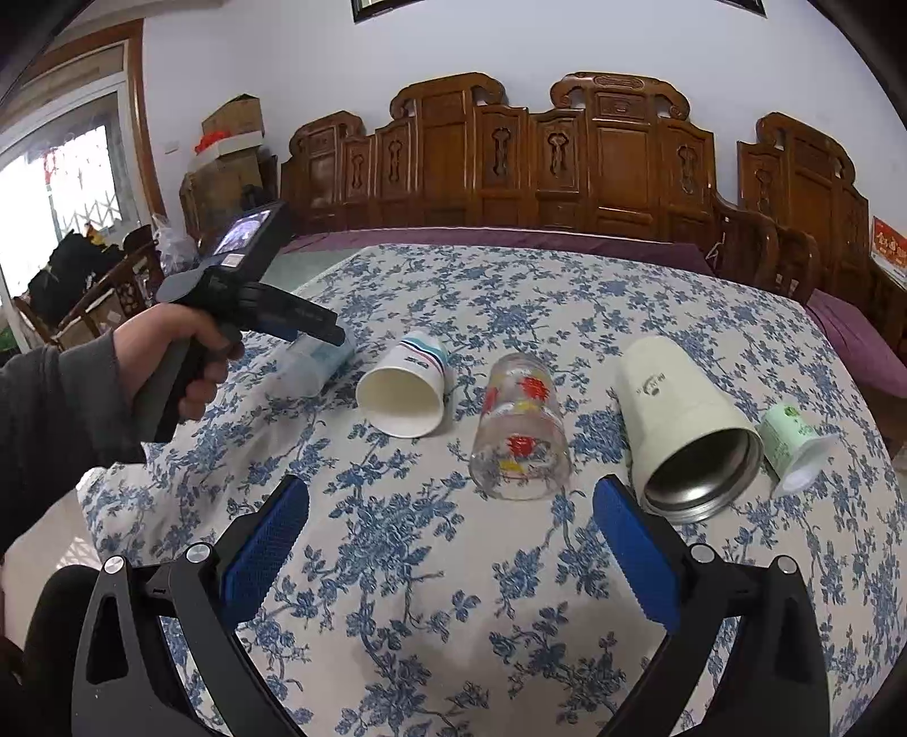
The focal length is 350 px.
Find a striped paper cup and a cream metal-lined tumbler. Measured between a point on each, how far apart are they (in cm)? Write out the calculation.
Striped paper cup: pixel (406, 392), depth ≈ 27.9 cm
Cream metal-lined tumbler: pixel (681, 420), depth ≈ 17.0 cm
Difference across the image ≈ 17.0 cm
Depth difference = 27.9 - 17.0 = 10.9 cm
Distance = sqrt(difference across the image^2 + depth difference^2) = sqrt(17.0^2 + 10.9^2) = 20.2 cm
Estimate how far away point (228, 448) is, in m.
0.301
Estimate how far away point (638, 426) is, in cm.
20.7
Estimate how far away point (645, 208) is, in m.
0.978
